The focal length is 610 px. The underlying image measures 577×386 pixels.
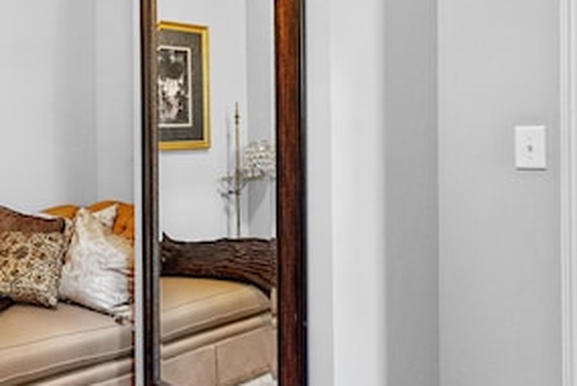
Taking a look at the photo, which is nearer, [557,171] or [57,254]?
[557,171]

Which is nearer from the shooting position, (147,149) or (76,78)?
(147,149)

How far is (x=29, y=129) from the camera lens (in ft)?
9.83

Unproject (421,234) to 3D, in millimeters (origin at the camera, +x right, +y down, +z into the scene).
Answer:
(405, 125, 2024)

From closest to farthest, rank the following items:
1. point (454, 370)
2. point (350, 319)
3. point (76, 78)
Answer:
point (350, 319) < point (454, 370) < point (76, 78)

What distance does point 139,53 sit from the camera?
7.19 feet

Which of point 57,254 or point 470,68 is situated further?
point 57,254

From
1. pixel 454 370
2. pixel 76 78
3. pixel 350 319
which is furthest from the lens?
pixel 76 78

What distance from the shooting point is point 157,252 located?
2.21m

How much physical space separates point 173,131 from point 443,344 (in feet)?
3.77

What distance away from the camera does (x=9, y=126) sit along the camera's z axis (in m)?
2.91

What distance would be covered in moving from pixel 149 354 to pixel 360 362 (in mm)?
865

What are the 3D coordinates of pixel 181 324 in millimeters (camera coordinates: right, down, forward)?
(-394, 468, 2189)

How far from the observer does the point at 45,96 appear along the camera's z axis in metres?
3.05

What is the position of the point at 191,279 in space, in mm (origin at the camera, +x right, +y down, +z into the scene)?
(-353, 305, 2161)

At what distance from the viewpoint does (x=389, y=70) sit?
185 cm

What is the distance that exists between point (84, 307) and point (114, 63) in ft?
4.74

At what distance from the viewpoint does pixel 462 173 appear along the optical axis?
6.72ft

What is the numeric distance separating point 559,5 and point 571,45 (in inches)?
4.8

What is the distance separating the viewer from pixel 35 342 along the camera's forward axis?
2065mm

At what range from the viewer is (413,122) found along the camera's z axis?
6.44 ft

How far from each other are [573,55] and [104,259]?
5.87ft

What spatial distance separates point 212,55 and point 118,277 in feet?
3.39
